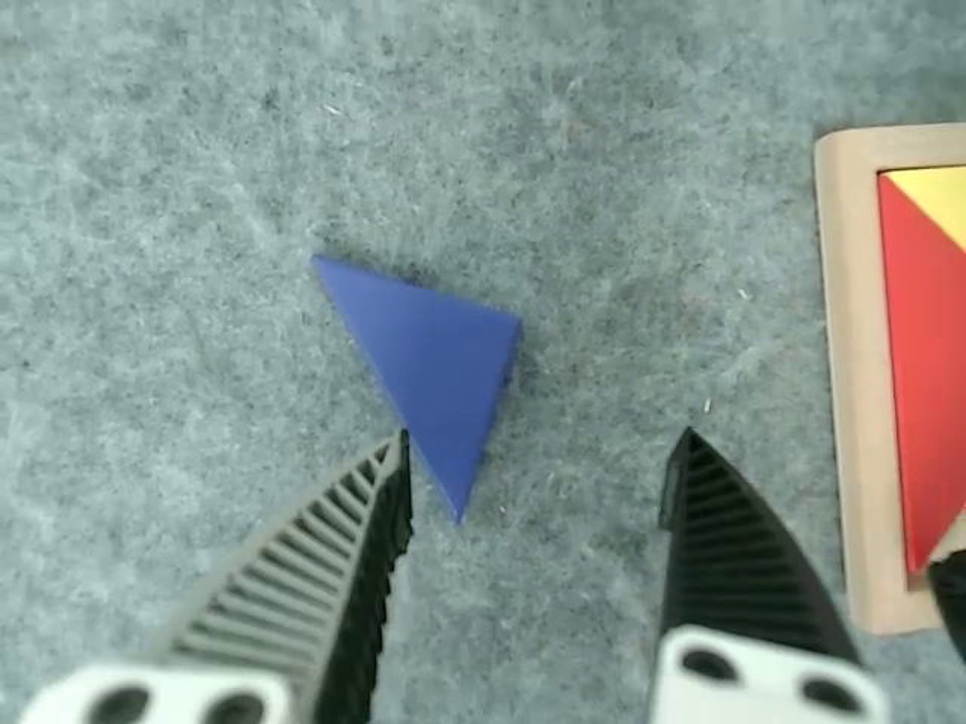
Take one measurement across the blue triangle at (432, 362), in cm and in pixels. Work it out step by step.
Actual size ~ 3.3 cm
Edges: (384, 390), (516, 316)
Size in the image = sqrt((516 - 384)**2 + (390 - 316)**2) = 151 px
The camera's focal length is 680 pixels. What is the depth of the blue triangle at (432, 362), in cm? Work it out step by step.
Distance from the camera = focal length * actual size / size in the image = 680 * 3.3 / 151 = 14.9 cm
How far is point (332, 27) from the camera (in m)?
0.16
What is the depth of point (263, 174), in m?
0.15
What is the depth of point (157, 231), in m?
0.15
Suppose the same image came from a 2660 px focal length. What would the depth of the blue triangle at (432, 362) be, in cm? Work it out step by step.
Distance from the camera = focal length * actual size / size in the image = 2660 * 3.3 / 151 = 58.1 cm
